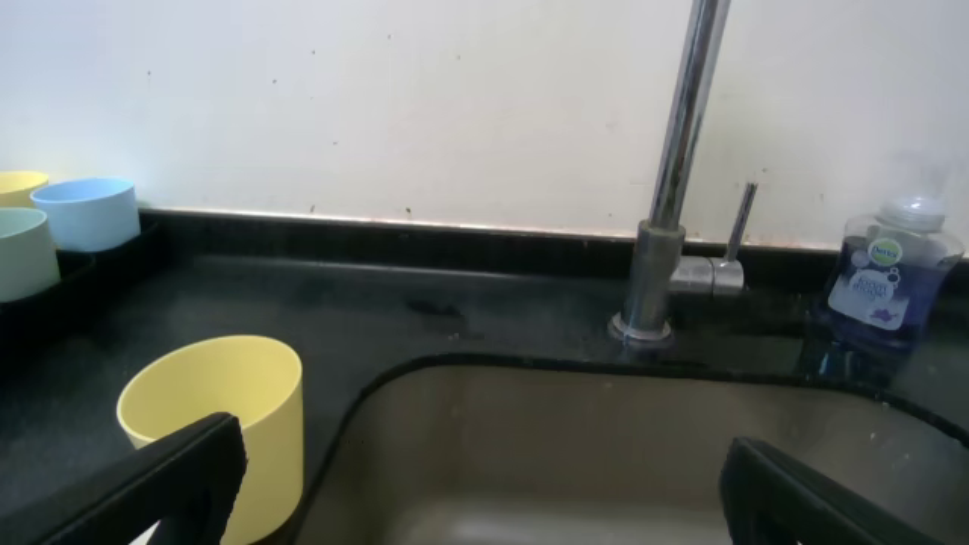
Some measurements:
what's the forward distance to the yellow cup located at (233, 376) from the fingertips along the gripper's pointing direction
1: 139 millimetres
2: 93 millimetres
1
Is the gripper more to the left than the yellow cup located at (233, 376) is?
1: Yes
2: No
2
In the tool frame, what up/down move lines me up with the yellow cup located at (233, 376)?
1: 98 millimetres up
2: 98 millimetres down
2
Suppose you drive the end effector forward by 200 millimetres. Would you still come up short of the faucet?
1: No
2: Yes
2
